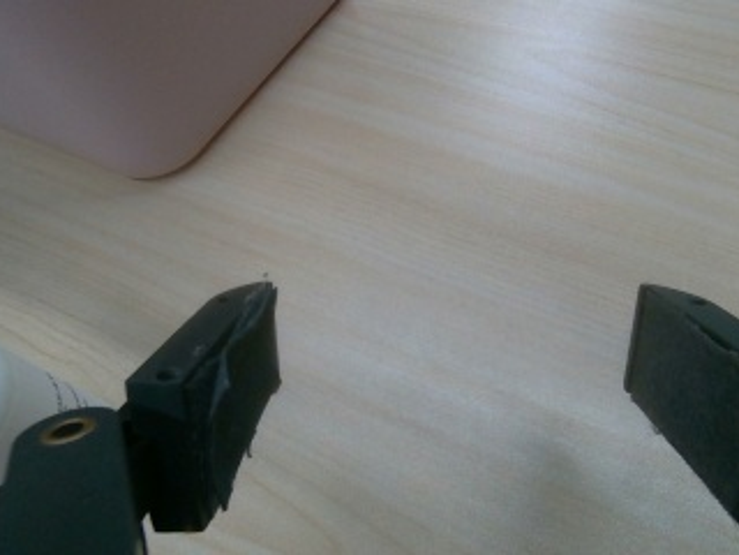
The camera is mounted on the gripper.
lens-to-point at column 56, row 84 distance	15.1 centimeters
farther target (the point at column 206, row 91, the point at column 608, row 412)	the point at column 206, row 91
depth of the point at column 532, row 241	15.4 centimeters
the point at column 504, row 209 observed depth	16.2 centimeters
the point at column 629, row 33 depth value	20.1 centimeters
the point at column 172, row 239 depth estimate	16.9 centimeters
